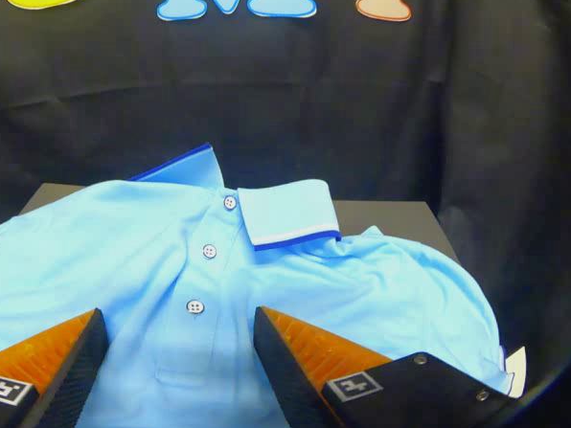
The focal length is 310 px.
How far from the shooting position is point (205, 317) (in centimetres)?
15.0

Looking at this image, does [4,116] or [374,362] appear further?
[4,116]

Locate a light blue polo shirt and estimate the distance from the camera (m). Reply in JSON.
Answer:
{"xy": [177, 305], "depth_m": 0.151}

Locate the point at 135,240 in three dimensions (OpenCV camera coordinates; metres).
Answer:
(-0.086, 0.019, 0.167)

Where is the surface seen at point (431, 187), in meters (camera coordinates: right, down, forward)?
(0.451, -0.076, 0.875)

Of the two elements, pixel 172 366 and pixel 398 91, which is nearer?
pixel 172 366

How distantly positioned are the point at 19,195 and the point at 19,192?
0.041 ft

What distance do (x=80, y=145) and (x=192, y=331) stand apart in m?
0.74

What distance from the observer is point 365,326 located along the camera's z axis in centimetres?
16.0

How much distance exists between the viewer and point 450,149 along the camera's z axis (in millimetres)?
761

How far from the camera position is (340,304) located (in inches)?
6.67

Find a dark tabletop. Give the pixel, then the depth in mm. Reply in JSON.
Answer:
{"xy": [398, 214], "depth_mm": 254}

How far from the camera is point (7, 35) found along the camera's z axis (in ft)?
1.27

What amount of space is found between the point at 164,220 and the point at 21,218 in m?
0.12

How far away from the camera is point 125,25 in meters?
0.50

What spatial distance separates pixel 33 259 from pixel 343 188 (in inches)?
32.21

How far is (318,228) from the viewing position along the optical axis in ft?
0.61

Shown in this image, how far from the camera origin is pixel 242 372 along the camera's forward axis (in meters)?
0.13

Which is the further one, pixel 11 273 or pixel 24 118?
pixel 24 118
